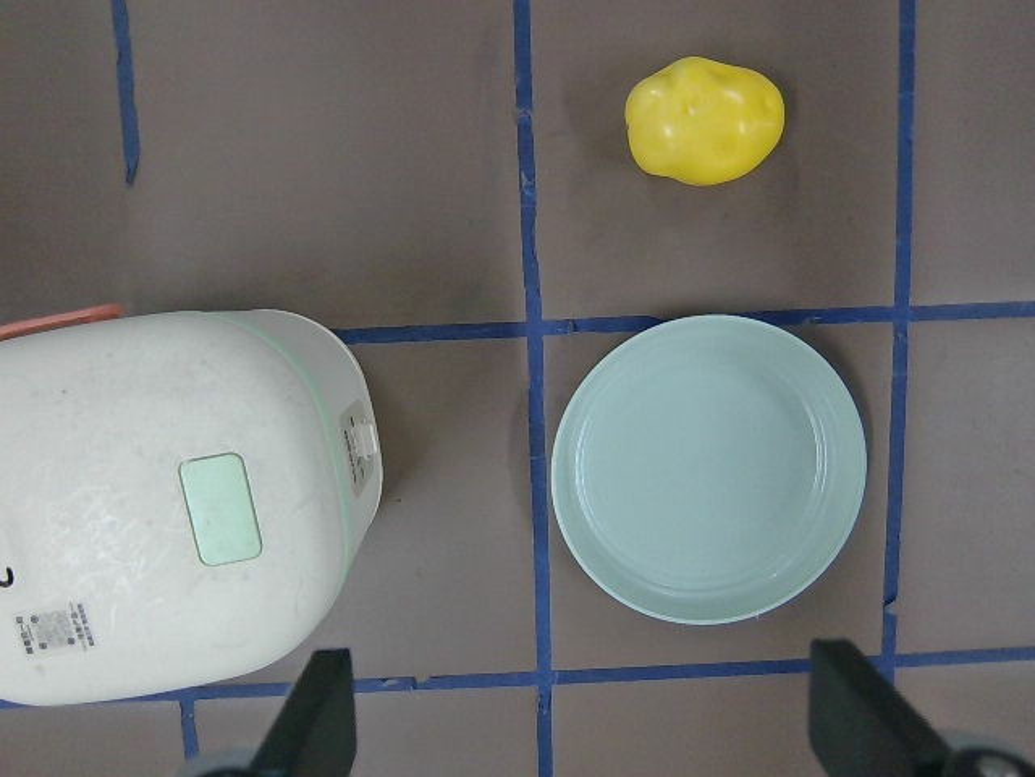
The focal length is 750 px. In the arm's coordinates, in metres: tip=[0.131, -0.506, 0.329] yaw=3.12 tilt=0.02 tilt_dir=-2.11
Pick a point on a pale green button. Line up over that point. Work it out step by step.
Pale green button: pixel (217, 492)
Where the gripper would land: (537, 436)
Error right in the picture ~ -0.135 m
Error up in the picture ~ 0.006 m, ignoring height (the point only appears below the landing spot because of the viewpoint)
Picture right, in the arm's axes = (cos(yaw), sin(yaw)) = (cos(3.12), sin(3.12)) = (-1.000, 0.022)
Picture up, in the arm's axes = (-sin(yaw), cos(yaw)) = (-0.022, -1.000)
Move = error right * picture right + error up * picture up = -0.135 * (-1.000, 0.022) + 0.006 * (-0.022, -1.000) = (0.135, -0.009) m
New position = tip + move = (0.131, -0.506) + (0.135, -0.009) = (0.266, -0.515) m
Length of the move = sqrt(0.135**2 + (-0.009)**2) = 0.135 m
Lined up before the move (within 0.02 m)? 0.135 >= 0.02, so no
